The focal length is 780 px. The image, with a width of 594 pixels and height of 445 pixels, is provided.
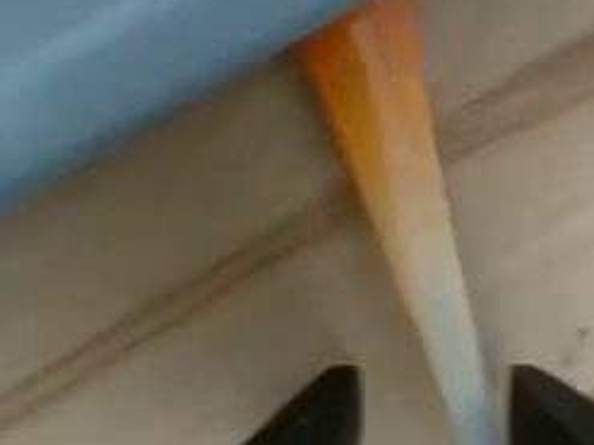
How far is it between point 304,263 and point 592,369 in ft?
0.14

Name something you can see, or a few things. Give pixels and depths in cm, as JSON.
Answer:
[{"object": "orange-handled metal fork", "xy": [405, 244], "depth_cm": 9.0}]

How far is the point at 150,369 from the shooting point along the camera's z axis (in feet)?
0.30

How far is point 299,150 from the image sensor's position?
0.09 m

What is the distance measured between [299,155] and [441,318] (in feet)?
0.09

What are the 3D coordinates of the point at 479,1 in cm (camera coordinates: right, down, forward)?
(2.1, -2.5, 8.7)

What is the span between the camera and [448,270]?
0.301 feet

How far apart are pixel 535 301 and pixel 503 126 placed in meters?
0.02

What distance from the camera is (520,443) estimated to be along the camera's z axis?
3.50 inches

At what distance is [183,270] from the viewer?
9.1 centimetres

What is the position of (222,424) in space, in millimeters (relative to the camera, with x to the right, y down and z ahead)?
(-9, 25, 96)

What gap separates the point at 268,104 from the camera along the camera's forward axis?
87 millimetres

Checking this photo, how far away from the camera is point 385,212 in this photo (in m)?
0.09

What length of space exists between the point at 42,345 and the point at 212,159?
29 mm

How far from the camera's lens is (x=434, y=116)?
89 millimetres
